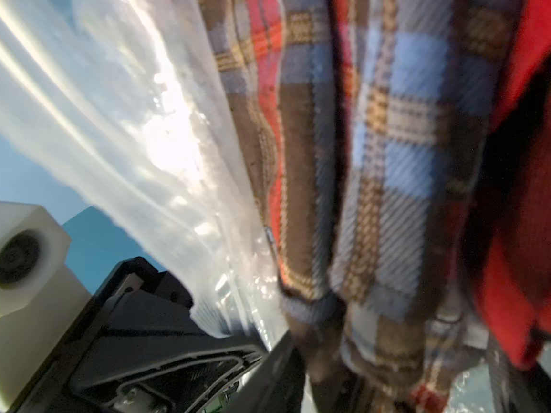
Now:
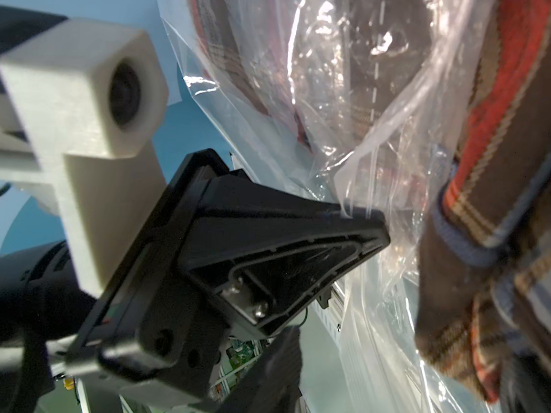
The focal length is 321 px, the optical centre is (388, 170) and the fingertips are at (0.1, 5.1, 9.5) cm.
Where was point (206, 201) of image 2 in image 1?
[110, 320]
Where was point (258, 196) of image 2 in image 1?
[155, 313]
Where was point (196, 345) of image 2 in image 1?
out of view
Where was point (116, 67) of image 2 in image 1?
[5, 246]
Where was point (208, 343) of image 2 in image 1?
out of view
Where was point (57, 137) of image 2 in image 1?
out of view
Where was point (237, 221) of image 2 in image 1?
[131, 339]
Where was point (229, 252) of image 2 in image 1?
[115, 373]
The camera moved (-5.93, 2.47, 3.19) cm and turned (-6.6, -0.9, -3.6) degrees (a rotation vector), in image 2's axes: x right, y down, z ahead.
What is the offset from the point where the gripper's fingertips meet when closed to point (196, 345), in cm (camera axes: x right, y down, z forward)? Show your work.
Match in image 1: out of view, so can't triangulate
Depth ~ 13.0 cm
Right of the camera ~ -7.8 cm
Down from the camera ~ 6.6 cm
From the fingertips = (right, down, depth) - fingertips = (-7.8, 6.6, 13.0) - (0.1, 5.1, 9.5) = (-7.9, 1.5, 3.5) cm
Would closing now pinch that exact spot? no
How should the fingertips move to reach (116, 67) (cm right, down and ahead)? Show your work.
Match in image 1: (5, 246)
Lens distortion: small, but non-square pixels can throw off triangulation
Depth ~ 9.0 cm
Right of the camera ~ -7.6 cm
Down from the camera ~ -2.7 cm
From the fingertips = (right, down, depth) - fingertips = (-7.6, -2.7, 9.0) - (0.1, 5.1, 9.5) = (-7.7, -7.8, -0.5) cm
Would closing now pinch that exact spot? no
